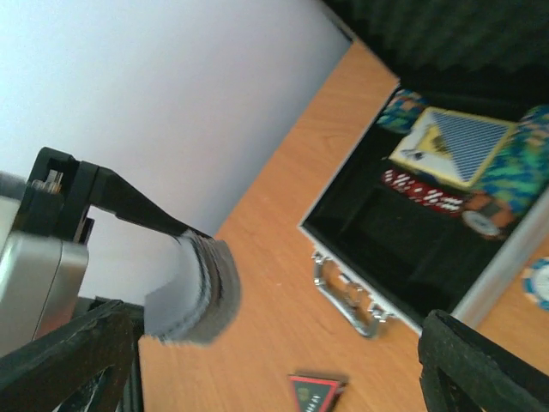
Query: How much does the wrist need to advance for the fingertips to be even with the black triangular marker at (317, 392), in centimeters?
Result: 12.3 centimeters.
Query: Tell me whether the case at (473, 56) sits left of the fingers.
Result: No.
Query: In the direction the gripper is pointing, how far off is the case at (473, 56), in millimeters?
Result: 237 millimeters.
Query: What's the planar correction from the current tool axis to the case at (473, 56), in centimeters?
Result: Right 16.3 centimeters / up 5.4 centimeters.
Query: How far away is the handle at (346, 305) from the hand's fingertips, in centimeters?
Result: 25.8 centimeters.
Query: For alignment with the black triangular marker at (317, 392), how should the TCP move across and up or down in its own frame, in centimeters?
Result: Right 3.7 centimeters / down 22.4 centimeters.
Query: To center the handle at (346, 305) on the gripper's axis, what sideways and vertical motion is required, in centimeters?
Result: Right 6.8 centimeters / down 17.1 centimeters.
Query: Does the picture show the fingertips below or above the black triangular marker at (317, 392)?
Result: Above.
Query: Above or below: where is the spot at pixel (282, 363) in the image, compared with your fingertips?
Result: Below.
